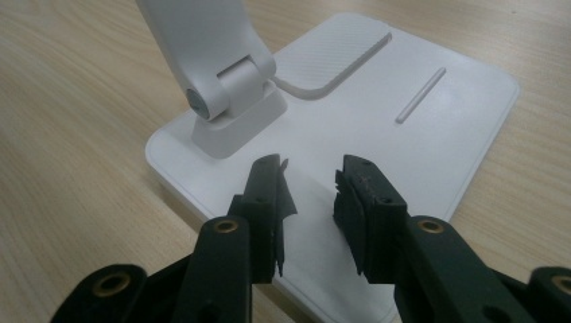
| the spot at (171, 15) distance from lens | 10 centimeters |
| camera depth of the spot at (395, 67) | 16 centimeters |
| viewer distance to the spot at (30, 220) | 13 centimeters |
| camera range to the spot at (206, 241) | 6 centimeters |
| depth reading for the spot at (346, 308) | 9 centimeters |
